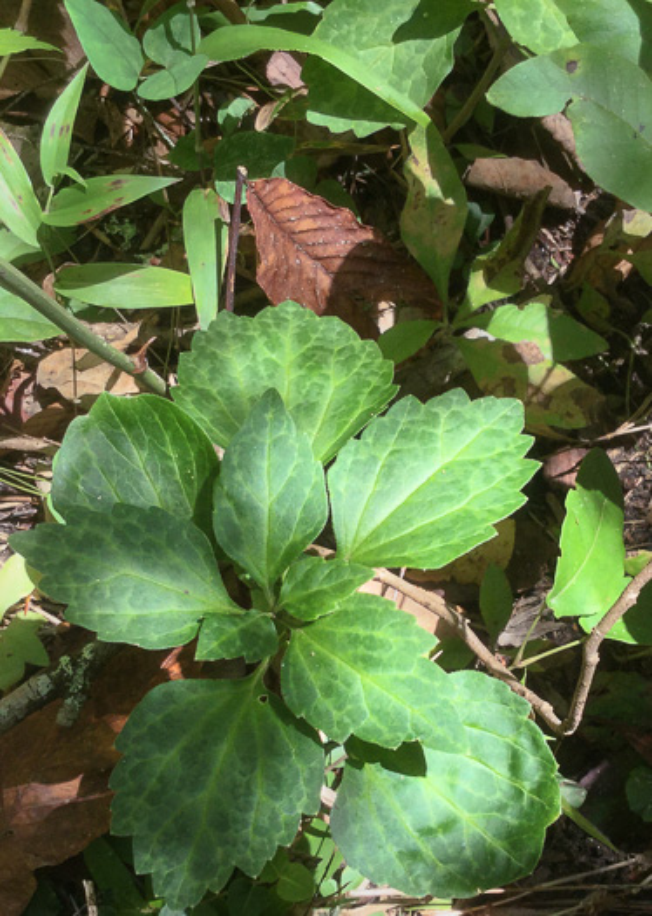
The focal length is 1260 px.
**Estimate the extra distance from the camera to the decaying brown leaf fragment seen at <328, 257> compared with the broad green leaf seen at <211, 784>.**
Close to 13.2 cm.

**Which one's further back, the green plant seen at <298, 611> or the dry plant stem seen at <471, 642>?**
That would be the dry plant stem.

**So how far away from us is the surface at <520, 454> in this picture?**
Its depth is about 40.7 cm.

